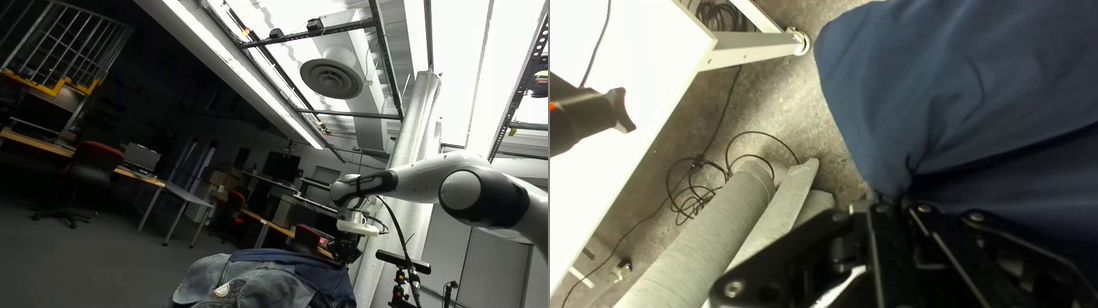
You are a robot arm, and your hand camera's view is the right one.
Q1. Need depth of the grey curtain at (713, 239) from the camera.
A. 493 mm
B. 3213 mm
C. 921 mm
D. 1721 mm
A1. C.

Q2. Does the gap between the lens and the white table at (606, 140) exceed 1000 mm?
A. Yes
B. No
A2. B.

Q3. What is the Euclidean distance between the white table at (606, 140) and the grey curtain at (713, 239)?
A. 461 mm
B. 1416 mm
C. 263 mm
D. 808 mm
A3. A.

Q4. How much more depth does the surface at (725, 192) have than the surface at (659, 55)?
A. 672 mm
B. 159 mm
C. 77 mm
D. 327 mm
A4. A.

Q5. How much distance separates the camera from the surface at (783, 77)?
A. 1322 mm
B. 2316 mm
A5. A.

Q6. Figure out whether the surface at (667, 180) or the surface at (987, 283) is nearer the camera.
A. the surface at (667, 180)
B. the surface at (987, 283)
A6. B.

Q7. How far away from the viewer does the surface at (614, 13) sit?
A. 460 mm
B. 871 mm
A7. A.

